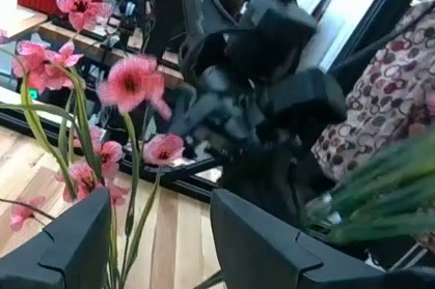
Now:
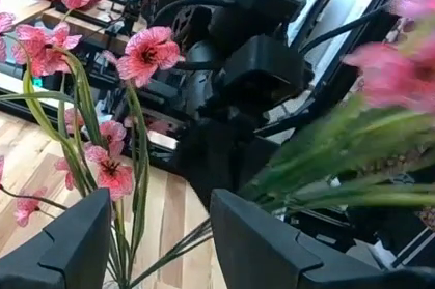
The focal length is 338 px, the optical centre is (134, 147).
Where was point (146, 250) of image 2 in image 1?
[139, 268]
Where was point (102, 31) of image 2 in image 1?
[97, 45]
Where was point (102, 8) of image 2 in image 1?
[98, 22]
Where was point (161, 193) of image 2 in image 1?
[154, 207]
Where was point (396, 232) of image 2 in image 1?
[386, 248]
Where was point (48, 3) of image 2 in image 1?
[45, 16]
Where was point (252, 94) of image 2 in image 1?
moved
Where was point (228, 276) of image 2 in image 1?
on the gripper
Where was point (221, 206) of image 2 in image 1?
on the gripper
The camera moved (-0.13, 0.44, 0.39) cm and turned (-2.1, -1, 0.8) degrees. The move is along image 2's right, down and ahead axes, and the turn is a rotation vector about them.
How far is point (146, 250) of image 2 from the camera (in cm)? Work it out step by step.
Same point in image 1: (139, 268)
Lens distortion: small
Corrected for the turn = (139, 268) rotated by (2.1, 1, -0.8) degrees = (146, 254)
Disparity in y = 254 - 250 = 4 px, too small to triangulate
Estimated depth: about 55.1 cm
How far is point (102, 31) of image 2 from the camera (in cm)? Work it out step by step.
Same point in image 1: (97, 45)
Lens distortion: small
Corrected for the turn = (97, 45) rotated by (2.1, 1, -0.8) degrees = (101, 32)
Disparity in x = 101 - 102 = -1 px, too small to triangulate
Estimated depth: about 169.3 cm
